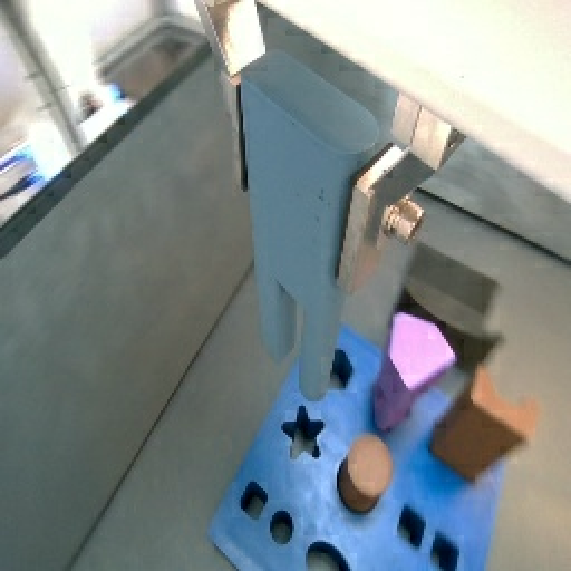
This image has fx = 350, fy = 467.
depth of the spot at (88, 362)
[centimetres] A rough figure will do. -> I'd estimate 38 centimetres.
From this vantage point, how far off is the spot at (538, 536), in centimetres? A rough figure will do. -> It's roughly 37 centimetres from the lens.
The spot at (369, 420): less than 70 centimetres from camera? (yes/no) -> Yes.
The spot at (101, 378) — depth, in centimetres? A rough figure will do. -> About 38 centimetres.
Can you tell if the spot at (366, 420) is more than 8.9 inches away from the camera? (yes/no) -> Yes.
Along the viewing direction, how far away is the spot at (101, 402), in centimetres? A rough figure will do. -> I'd say 38 centimetres.
